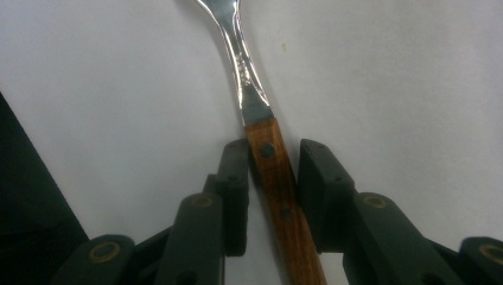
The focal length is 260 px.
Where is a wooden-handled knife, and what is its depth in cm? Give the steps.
Pixel: (295, 245)
Opposite edges: (250, 145), (280, 135)
Apparent span = sqrt((280 - 250)^2 + (145 - 135)^2) = 32 px
Actual span: about 1.1 cm
Depth = focal length * actual span / apparent span = 260 * 1.1 / 32 = 8.9 cm
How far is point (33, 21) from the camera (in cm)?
9.5
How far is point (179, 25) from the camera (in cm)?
10.0
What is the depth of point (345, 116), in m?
0.112
